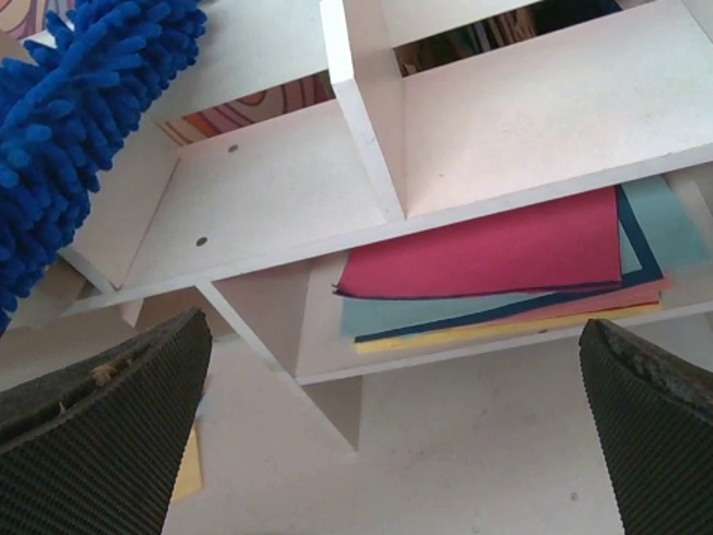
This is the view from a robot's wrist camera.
more remote of the spot at <185, 465> and the spot at <302, 223>	The spot at <185, 465>
the spot at <451, 218> depth from viewpoint	31.3cm
d(the spot at <451, 335>, the spot at <341, 435>)	15.5cm
the spot at <341, 435> distance from lens	50.3cm
Euclidean the spot at <185, 465>–the spot at <385, 65>	43.3cm
line length the spot at <451, 218> to the spot at <302, 223>	8.9cm
less depth (the spot at <451, 335> vs the spot at <385, 65>)	The spot at <385, 65>
